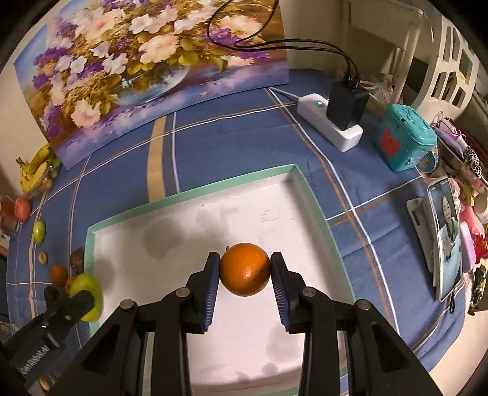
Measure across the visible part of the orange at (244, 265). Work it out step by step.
Physical span ≈ 3.3 cm
Opposite edges: (244, 242), (244, 296)
Apparent span = 296 - 242 = 54 px
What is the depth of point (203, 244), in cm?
19.8
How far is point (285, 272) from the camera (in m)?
0.090
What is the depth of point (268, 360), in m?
0.137
